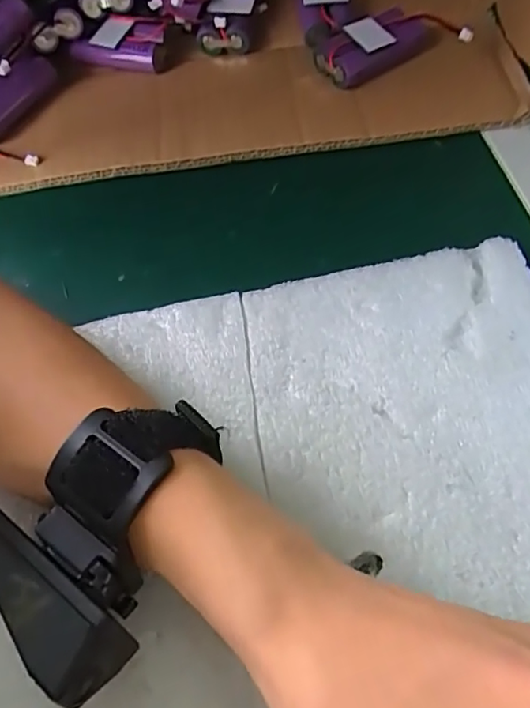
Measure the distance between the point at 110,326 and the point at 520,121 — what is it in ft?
0.871

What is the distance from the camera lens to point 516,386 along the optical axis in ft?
0.802

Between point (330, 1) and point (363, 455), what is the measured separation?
30.9cm

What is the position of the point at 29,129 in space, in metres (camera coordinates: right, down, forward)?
(-0.149, -0.142, 0.353)

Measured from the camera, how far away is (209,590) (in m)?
0.160

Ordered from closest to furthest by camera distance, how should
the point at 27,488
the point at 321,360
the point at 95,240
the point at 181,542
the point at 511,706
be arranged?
the point at 511,706, the point at 181,542, the point at 27,488, the point at 321,360, the point at 95,240

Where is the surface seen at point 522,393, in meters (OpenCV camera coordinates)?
(0.111, 0.017, 0.243)

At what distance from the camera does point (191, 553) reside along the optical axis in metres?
0.164

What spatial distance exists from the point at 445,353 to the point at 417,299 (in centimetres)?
3.2

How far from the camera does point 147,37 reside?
0.368 metres

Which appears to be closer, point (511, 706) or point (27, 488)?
point (511, 706)

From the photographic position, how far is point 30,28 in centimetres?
34.4

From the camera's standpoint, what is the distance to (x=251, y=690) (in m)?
0.200

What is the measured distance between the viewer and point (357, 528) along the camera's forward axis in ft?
0.736

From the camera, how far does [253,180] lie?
0.336 metres

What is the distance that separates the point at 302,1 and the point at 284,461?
314mm

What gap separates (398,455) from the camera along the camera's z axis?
23.6 cm

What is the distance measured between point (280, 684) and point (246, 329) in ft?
0.514

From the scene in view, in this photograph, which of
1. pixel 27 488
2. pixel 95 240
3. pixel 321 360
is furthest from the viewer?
pixel 95 240

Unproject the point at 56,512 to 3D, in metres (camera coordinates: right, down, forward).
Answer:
(-0.073, 0.056, 0.197)

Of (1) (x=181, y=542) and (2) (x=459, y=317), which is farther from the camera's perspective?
(2) (x=459, y=317)

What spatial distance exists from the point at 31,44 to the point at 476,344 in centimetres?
32.6

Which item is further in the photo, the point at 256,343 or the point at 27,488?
the point at 256,343
